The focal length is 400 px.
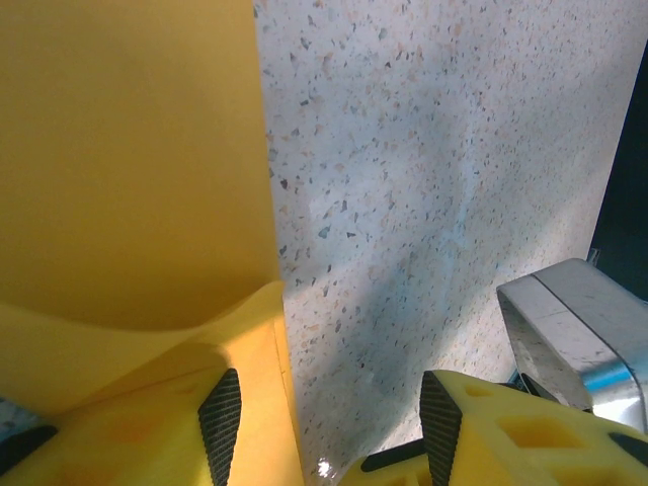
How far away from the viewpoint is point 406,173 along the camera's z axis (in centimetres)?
13.1

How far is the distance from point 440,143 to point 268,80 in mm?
81

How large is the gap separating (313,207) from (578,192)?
35.1cm

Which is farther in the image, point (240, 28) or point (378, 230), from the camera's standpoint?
point (378, 230)

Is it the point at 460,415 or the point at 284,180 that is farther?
the point at 284,180

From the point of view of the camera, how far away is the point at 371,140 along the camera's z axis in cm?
11.2

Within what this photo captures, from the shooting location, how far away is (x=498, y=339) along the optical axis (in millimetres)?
284

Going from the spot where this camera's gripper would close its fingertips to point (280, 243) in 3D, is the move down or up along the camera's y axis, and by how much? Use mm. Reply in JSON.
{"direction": "up", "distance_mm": 34}

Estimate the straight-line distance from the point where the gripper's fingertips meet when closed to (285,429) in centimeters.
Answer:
3.7

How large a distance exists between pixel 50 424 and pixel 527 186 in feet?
0.81

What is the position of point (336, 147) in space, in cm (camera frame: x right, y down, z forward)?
(0.3, -2.5, 10.2)

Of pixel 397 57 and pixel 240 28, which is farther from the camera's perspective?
pixel 397 57

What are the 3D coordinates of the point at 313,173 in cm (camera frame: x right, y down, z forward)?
(-0.3, -1.7, 9.9)

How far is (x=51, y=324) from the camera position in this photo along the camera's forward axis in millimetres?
63

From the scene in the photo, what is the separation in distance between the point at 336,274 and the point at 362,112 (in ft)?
0.15

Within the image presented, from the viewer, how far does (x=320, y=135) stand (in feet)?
0.32

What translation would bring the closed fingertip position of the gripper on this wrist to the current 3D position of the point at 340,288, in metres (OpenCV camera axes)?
(0.004, -0.020, 0.028)

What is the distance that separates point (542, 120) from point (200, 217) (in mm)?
217

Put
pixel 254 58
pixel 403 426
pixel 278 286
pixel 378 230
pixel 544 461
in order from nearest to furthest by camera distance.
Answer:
pixel 544 461
pixel 254 58
pixel 278 286
pixel 378 230
pixel 403 426

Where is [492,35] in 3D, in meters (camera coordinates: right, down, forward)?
(0.065, -0.079, 0.150)

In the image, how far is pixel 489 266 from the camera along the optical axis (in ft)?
0.73

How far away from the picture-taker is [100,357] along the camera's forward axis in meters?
0.07

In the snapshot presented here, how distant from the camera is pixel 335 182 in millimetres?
106

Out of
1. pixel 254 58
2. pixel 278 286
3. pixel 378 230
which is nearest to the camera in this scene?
pixel 254 58

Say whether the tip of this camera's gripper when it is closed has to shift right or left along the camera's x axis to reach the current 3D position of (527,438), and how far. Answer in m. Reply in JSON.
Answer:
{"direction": "right", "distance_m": 0.035}

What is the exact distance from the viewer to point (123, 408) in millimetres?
70

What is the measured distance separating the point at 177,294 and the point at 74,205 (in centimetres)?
2.6
